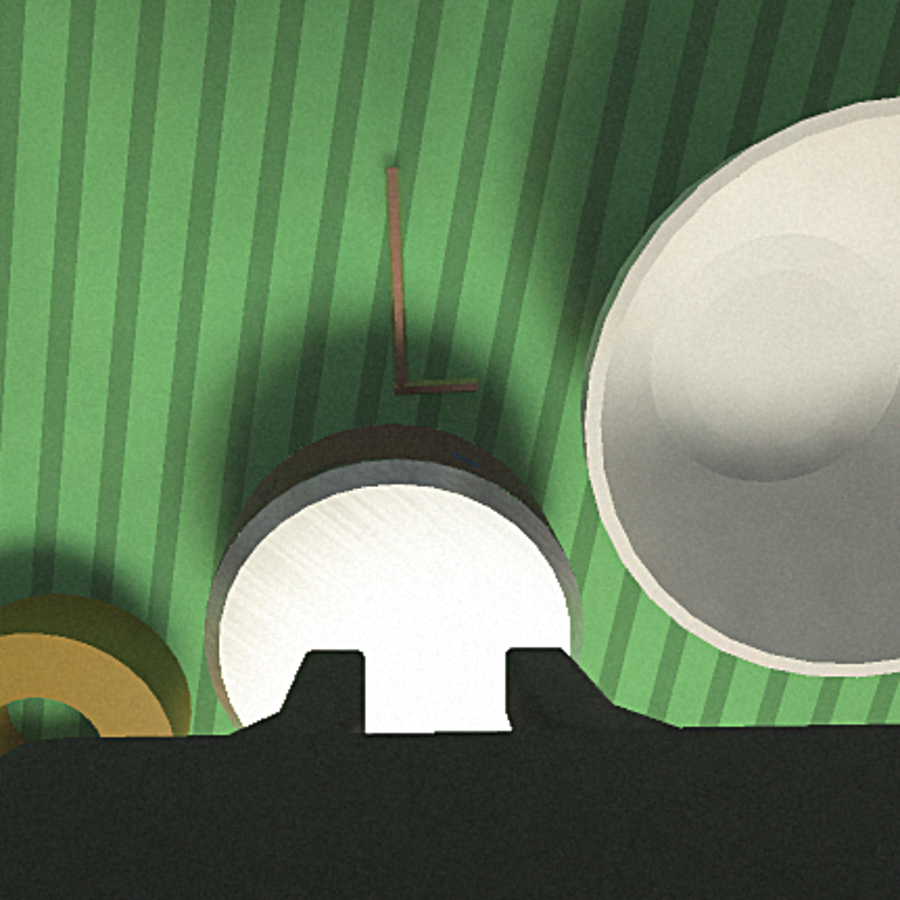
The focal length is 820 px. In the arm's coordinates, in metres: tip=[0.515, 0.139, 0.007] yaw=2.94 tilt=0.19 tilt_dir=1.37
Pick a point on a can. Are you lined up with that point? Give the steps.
Can: at (389, 579)
Spot straight below the gripper: (416, 550)
Offset right in the picture ≈ -0.006 m
Offset up in the picture ≈ -0.007 m
Picture right, in the arm's axes = (cos(yaw), sin(yaw)) = (cos(2.94), sin(2.94)) = (-0.980, 0.200)
Picture up, in the arm's axes = (-sin(yaw), cos(yaw)) = (-0.200, -0.980)
Move = offset right * picture right + offset up * picture up = -0.006 * (-0.980, 0.200) + (-0.007) * (-0.200, -0.980) = (0.007, 0.006) m
New position = tip + move = (0.515, 0.139) + (0.007, 0.006) = (0.522, 0.145) m
Distance to move = sqrt(0.007^2 + 0.006^2) = 0.009 m
Lined up (within 0.02 m)? 0.009 < 0.02, so yes
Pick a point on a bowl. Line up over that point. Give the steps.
Bowl: at (798, 395)
Spot straight below the gripper: (416, 550)
Offset right in the picture ≈ 0.095 m
Offset up in the picture ≈ 0.024 m
Picture right, in the arm's axes = (cos(yaw), sin(yaw)) = (cos(2.94), sin(2.94)) = (-0.980, 0.200)
Picture up, in the arm's axes = (-sin(yaw), cos(yaw)) = (-0.200, -0.980)
Move = offset right * picture right + offset up * picture up = 0.095 * (-0.980, 0.200) + 0.024 * (-0.200, -0.980) = (-0.098, -0.005) m
New position = tip + move = (0.515, 0.139) + (-0.098, -0.005) = (0.417, 0.134) m
Distance to move = sqrt((-0.098)^2 + (-0.005)^2) = 0.098 m
Lined up before moving (within 0.02 m)? 0.098 >= 0.02, so no
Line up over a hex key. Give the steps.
Hex key: at (399, 303)
Spot straight below the gripper: (416, 550)
Offset right in the picture ≈ -0.002 m
Offset up in the picture ≈ 0.048 m
Picture right, in the arm's axes = (cos(yaw), sin(yaw)) = (cos(2.94), sin(2.94)) = (-0.980, 0.200)
Picture up, in the arm's axes = (-sin(yaw), cos(yaw)) = (-0.200, -0.980)
Move = offset right * picture right + offset up * picture up = -0.002 * (-0.980, 0.200) + 0.048 * (-0.200, -0.980) = (-0.008, -0.047) m
New position = tip + move = (0.515, 0.139) + (-0.008, -0.047) = (0.507, 0.092) m
Distance to move = sqrt((-0.008)^2 + (-0.047)^2) = 0.048 m
Lined up before moving (within 0.02 m)? 0.048 >= 0.02, so no
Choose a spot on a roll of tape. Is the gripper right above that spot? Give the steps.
Roll of tape: at (38, 660)
Spot straight below the gripper: (416, 550)
Offset right in the picture ≈ -0.090 m
Offset up in the picture ≈ -0.035 m
Picture right, in the arm's axes = (cos(yaw), sin(yaw)) = (cos(2.94), sin(2.94)) = (-0.980, 0.200)
Picture up, in the arm's axes = (-sin(yaw), cos(yaw)) = (-0.200, -0.980)
Move = offset right * picture right + offset up * picture up = -0.090 * (-0.980, 0.200) + (-0.035) * (-0.200, -0.980) = (0.095, 0.016) m
New position = tip + move = (0.515, 0.139) + (0.095, 0.016) = (0.610, 0.155) m
Distance to move = sqrt(0.095^2 + 0.016^2) = 0.096 m
Lined up (within 0.02 m)? 0.096 >= 0.02, so no
